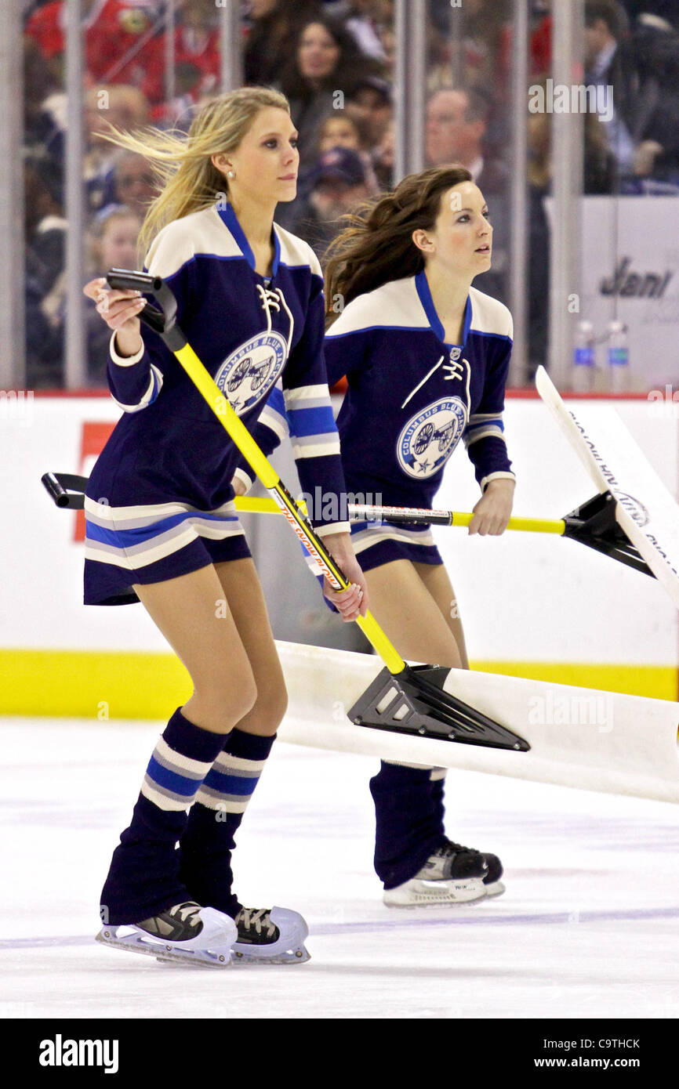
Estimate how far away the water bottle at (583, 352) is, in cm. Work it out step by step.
Edge pixels: (586, 320), (582, 393)
Actual span ≈ 25.3 cm
Apparent span = √((586 − 582)² + (393 − 320)²) = 73 px
Focal length ≈ 3210 px
Depth = focal length × actual span / apparent span = 3210 × 25.3 / 73 = 1112.5 cm
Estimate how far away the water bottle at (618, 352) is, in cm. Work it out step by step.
Edge pixels: (617, 320), (619, 393)
Actual span ≈ 25.5 cm
Apparent span = √((619 − 617)² + (393 − 320)²) = 73 px
Depth = focal length × actual span / apparent span = 3210 × 25.5 / 73 = 1121.3 cm
